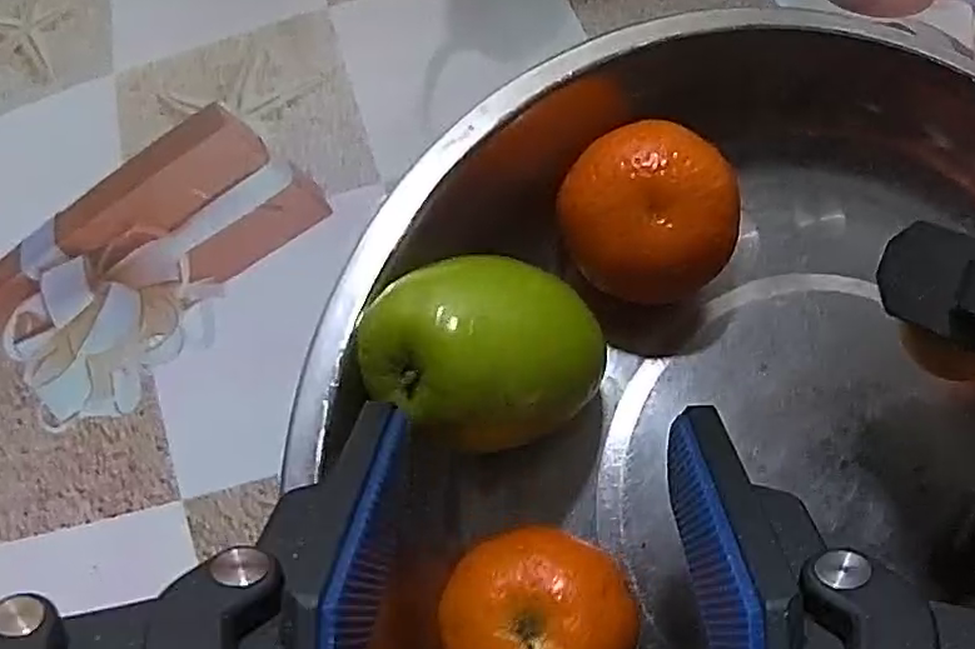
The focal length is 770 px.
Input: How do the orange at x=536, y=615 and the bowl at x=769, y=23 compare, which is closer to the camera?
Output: orange
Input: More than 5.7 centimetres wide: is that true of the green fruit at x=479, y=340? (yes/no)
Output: No.
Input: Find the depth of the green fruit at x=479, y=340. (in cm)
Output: 12.6
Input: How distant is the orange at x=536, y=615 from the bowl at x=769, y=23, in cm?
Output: 14.8
